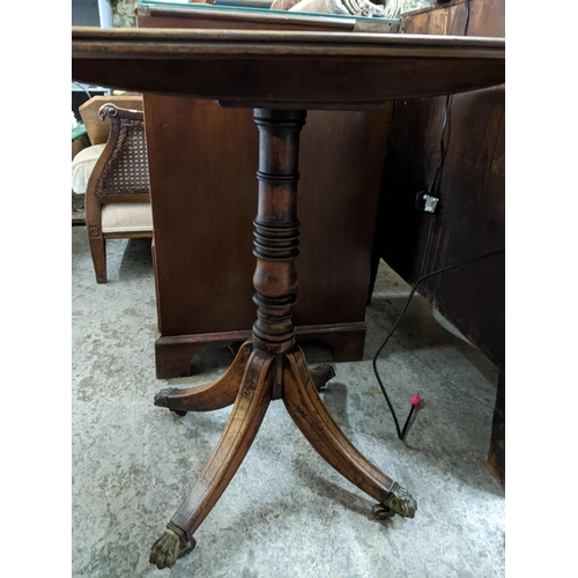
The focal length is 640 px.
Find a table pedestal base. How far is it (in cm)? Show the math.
Pixel: (268, 358)
Endpoints: (185, 553), (286, 112)
Apparent size = sqrt((286 - 185)^2 + (553 - 112)^2) = 452 px
Real size: about 69.5 cm
Distance = focal length * real size / apparent size = 640 * 69.5 / 452 = 98.4 cm
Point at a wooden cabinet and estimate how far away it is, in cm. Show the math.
Pixel: (229, 212)
Endpoints: (180, 10), (302, 340)
Apparent size = sqrt((302 - 180)^2 + (340 - 10)^2) = 352 px
Real size: about 67.4 cm
Distance = focal length * real size / apparent size = 640 * 67.4 / 352 = 122.5 cm
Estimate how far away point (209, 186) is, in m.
1.170
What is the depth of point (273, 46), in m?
0.668
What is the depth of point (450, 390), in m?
1.296
